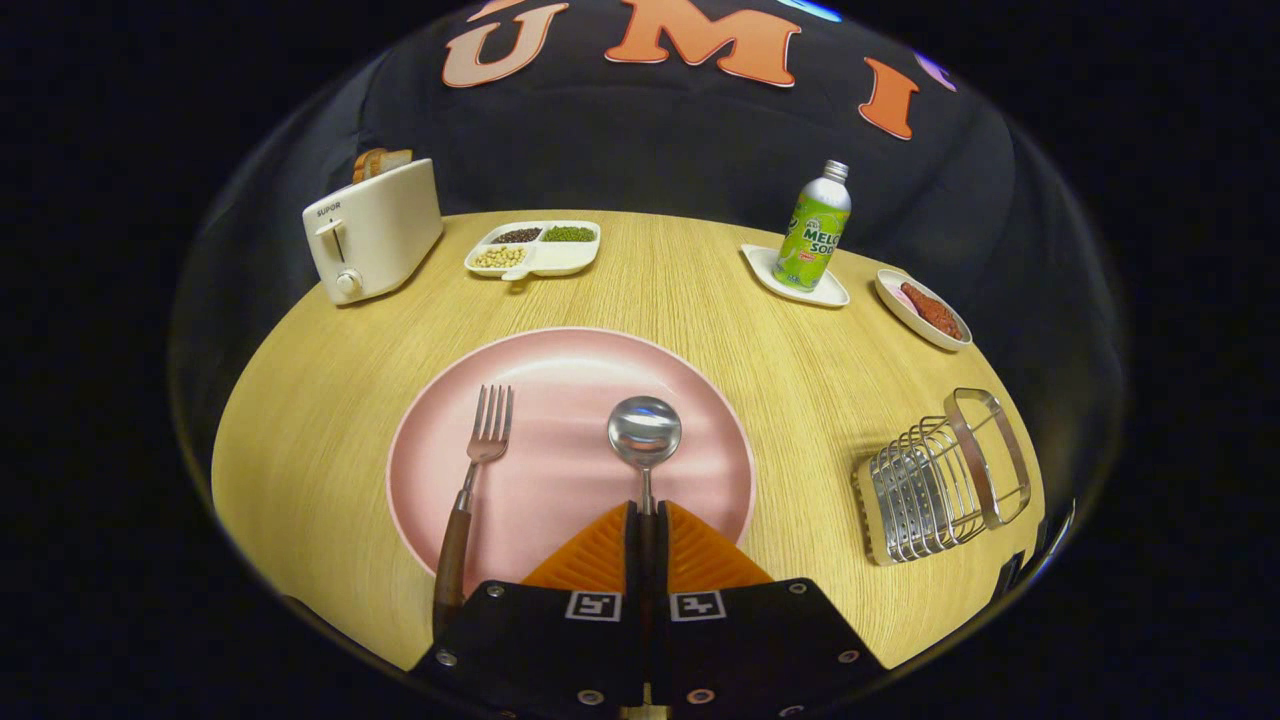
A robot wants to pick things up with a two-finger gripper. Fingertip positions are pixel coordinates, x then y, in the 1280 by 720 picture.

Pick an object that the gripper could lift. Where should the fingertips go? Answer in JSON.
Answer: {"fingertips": [[522, 253], [595, 264]]}

